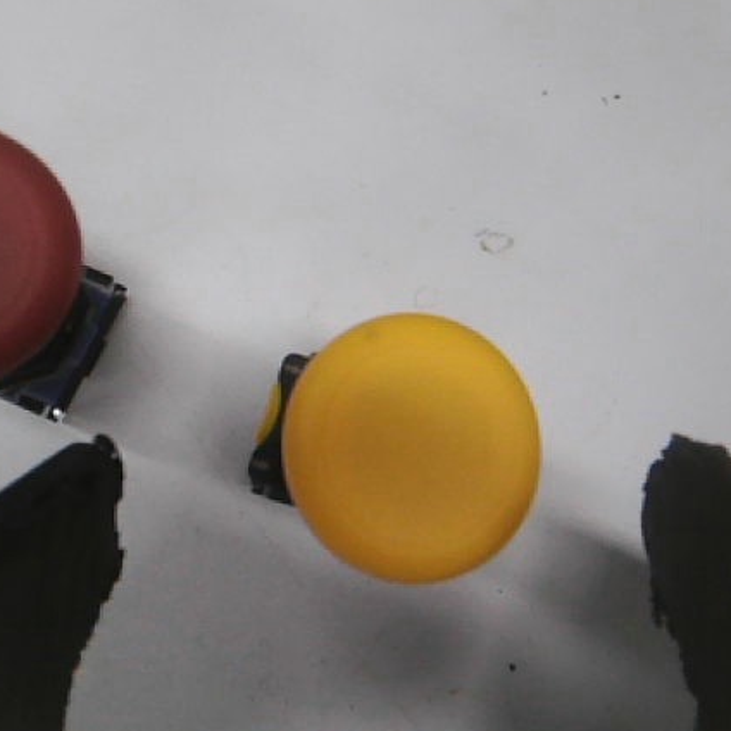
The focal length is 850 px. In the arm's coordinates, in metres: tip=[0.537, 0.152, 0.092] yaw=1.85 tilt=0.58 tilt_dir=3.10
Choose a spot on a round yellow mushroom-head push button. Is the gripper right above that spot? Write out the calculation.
Round yellow mushroom-head push button: pixel (411, 449)
Spot straight below the gripper: (381, 547)
Error right in the image ≈ 0.004 m
Error up in the image ≈ 0.014 m
Image right, in the arm's axes = (cos(yaw), sin(yaw)) = (cos(1.85), sin(1.85)) = (-0.276, 0.961)
Image up, in the arm's axes = (-sin(yaw), cos(yaw)) = (-0.961, -0.276)
Move = error right · image right + error up · image up = 0.004 · (-0.276, 0.961) + 0.014 · (-0.961, -0.276) = (-0.015, 0.000) m
New position = tip + move = (0.537, 0.152) + (-0.015, 0.000) = (0.522, 0.152) m
Distance to move = √((-0.015)² + 0.000²) = 0.015 m
Lined up (within 0.02 m)? 0.015 < 0.02, so yes
